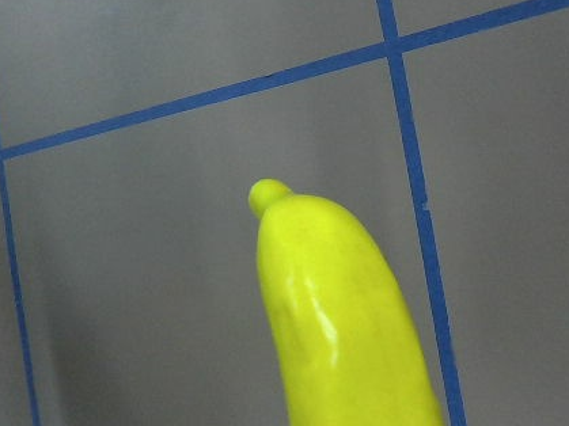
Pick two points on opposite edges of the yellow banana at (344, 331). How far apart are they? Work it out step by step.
True size ≈ 3.4 cm
Edges: (276, 345), (411, 318)
Apparent size = √((411 - 276)² + (345 - 318)²) = 138 px
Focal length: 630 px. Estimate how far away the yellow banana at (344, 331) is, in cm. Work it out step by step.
Distance = focal length · true size / apparent size = 630 · 3.4 / 138 = 15.5 cm
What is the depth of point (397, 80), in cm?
40.1
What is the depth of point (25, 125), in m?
0.570
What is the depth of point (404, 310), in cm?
15.9
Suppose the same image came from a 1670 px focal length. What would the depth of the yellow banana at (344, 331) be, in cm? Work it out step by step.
Distance = focal length · true size / apparent size = 1670 · 3.4 / 138 = 41.1 cm
